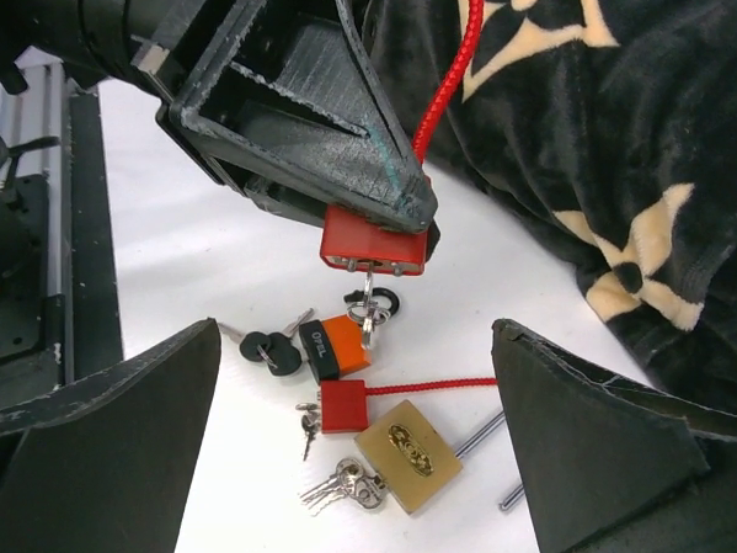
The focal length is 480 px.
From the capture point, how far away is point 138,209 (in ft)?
1.449

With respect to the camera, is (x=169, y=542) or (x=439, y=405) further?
(x=439, y=405)

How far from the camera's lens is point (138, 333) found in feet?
1.204

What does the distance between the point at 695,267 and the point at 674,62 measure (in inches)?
4.96

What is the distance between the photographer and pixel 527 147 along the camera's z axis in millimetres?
365

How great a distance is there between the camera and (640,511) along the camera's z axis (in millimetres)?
73

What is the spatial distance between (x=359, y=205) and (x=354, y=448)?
222mm

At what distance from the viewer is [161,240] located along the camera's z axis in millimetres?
420

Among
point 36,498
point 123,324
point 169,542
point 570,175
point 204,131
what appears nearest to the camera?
point 36,498

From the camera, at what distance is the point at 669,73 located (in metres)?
0.294

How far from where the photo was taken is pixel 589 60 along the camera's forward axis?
0.324 m

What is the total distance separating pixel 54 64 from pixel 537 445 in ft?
2.258

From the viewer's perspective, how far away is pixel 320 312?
1.247 feet

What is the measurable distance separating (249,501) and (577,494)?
0.838 ft

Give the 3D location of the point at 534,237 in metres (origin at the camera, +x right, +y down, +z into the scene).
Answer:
(0.148, -0.035, 0.428)

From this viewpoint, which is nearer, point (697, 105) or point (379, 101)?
point (379, 101)

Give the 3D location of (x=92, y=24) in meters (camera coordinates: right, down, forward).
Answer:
(-0.104, -0.096, 0.178)

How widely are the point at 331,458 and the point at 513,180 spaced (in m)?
0.254

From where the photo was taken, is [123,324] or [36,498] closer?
[36,498]

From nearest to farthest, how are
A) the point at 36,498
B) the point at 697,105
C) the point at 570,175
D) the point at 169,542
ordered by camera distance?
the point at 36,498 → the point at 169,542 → the point at 697,105 → the point at 570,175

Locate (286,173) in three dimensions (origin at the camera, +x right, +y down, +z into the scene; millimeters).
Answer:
(-25, -32, 147)

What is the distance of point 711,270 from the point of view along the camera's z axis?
285mm

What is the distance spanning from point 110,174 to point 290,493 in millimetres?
357
